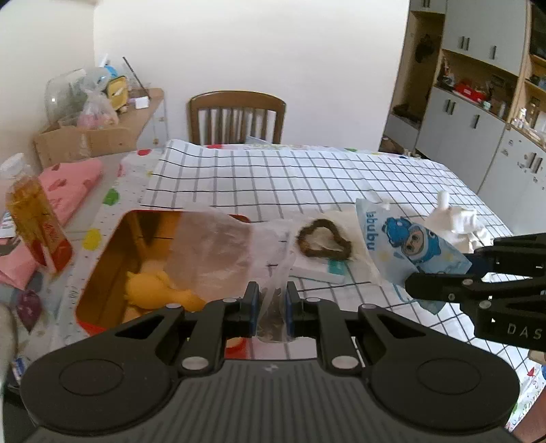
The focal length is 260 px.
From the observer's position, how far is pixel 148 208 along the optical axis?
42.4 centimetres

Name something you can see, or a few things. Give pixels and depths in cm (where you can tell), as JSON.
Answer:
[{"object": "chair", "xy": [238, 117], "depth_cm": 118.9}, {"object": "brown scrunchie", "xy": [325, 238], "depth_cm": 36.2}, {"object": "red box", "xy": [86, 303], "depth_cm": 22.2}, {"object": "small clear plastic bag", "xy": [273, 316]}, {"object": "yellow soft toy", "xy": [154, 290], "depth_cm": 27.0}, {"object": "oil bottle", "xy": [30, 220]}]

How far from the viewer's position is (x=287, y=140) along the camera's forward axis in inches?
55.00

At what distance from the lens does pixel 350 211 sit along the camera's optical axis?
433 millimetres

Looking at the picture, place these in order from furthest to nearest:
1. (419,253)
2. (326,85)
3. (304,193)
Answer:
(326,85)
(304,193)
(419,253)

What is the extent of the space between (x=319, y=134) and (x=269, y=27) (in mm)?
683

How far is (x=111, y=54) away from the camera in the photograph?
0.832 metres

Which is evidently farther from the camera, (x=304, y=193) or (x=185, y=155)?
(x=185, y=155)

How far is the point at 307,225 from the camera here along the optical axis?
1.214ft

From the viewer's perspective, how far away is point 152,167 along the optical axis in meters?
0.542

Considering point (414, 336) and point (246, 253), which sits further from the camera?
point (246, 253)

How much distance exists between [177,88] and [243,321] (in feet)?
4.206

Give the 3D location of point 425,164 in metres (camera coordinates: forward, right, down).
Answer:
(0.731, 0.522, -0.211)

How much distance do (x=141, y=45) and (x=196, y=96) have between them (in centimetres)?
40.4

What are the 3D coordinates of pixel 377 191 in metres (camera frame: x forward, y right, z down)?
(0.554, 0.249, -0.082)

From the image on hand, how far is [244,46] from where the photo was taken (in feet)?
3.279

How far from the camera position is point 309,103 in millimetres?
1268

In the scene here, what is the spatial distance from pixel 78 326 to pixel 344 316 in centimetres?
33.4
